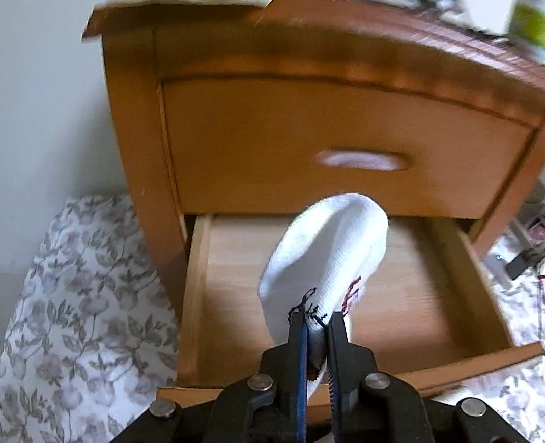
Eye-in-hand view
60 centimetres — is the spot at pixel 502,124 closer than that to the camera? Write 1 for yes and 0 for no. 1
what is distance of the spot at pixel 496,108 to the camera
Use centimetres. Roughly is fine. 24 centimetres
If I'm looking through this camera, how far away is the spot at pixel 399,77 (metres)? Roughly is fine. 0.23 metres
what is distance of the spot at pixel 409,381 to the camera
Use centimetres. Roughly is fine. 21 centimetres
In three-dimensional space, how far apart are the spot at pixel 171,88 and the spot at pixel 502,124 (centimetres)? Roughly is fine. 32 centimetres
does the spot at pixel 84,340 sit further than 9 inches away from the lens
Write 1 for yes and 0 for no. 1
